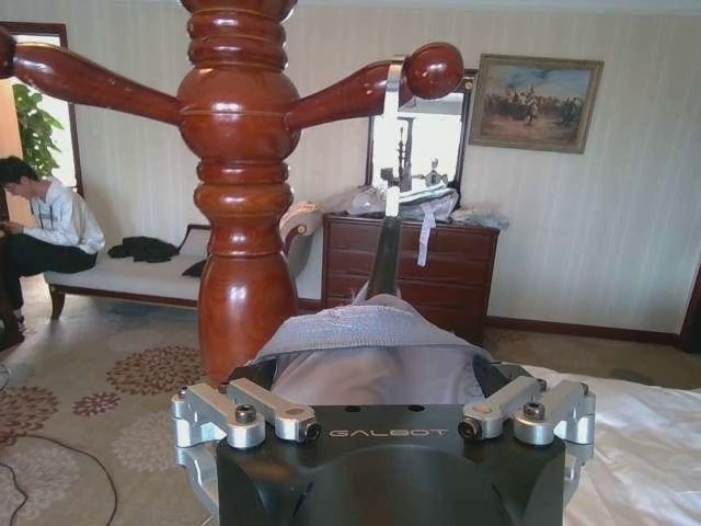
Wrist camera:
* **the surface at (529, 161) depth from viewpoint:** 3.18 m
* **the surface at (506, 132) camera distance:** 3.14 m
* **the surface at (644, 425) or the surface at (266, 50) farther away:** The surface at (644, 425)
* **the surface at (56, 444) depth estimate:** 1.89 m
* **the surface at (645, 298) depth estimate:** 3.34 m
